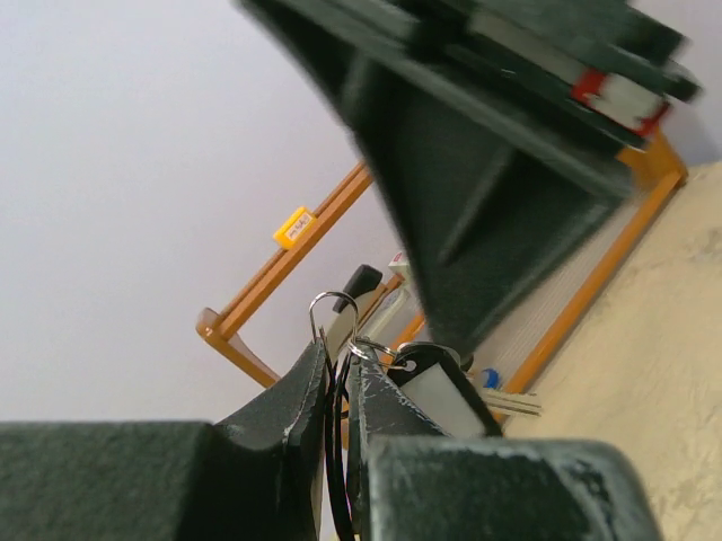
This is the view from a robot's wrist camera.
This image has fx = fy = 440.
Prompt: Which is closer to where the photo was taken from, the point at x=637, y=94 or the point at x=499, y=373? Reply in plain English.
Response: the point at x=637, y=94

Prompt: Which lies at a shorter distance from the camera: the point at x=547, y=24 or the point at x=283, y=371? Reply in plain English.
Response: The point at x=547, y=24, it seems.

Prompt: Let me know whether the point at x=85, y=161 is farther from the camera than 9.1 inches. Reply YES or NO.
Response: YES.

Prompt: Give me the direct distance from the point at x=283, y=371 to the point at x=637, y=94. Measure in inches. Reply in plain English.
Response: 22 inches or so.

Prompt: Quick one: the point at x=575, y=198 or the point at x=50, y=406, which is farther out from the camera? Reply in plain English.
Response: The point at x=50, y=406 is the more distant one.

